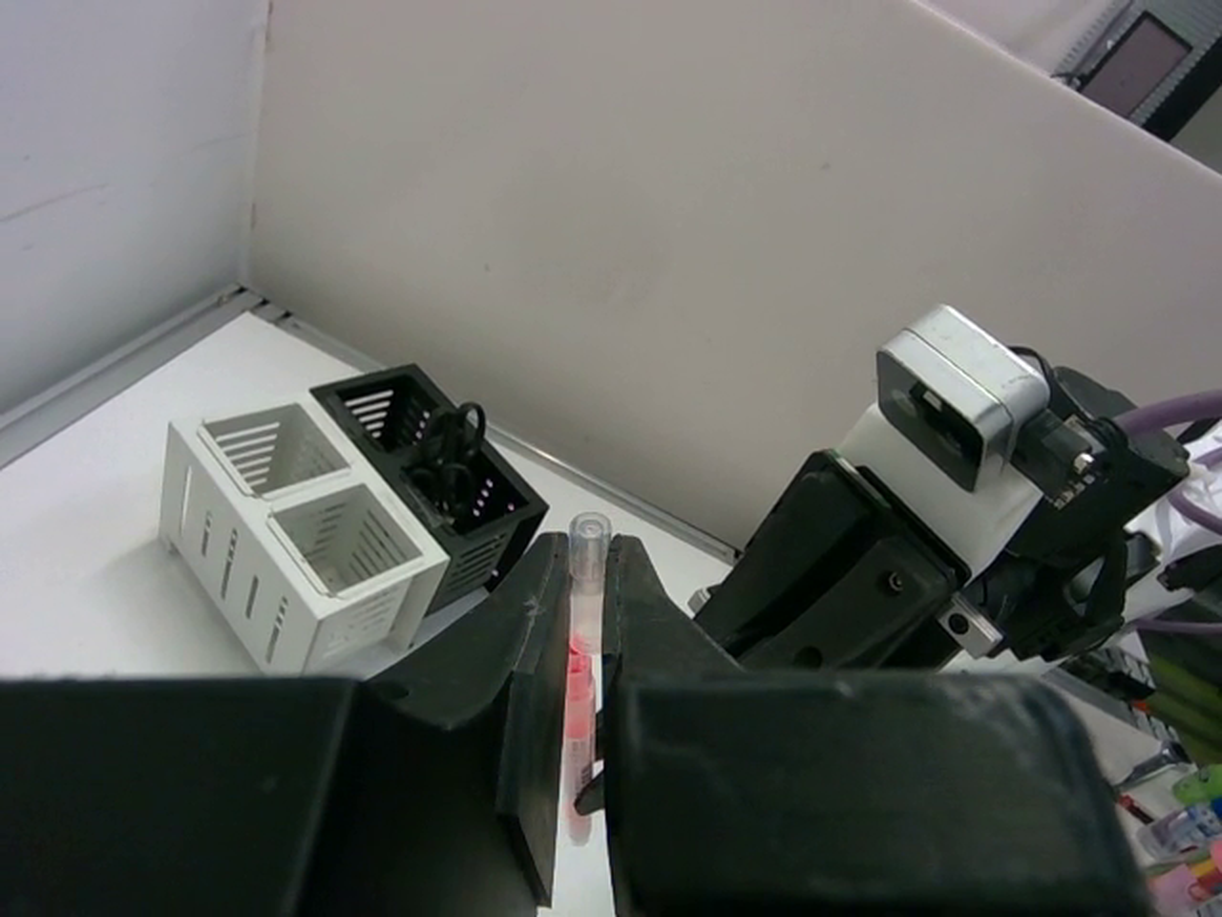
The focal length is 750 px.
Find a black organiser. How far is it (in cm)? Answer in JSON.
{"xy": [384, 409], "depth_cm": 66.1}
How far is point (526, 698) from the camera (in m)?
0.08
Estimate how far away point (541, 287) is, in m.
0.80
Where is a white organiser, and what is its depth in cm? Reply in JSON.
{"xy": [337, 597], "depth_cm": 47.0}
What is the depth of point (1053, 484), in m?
0.20
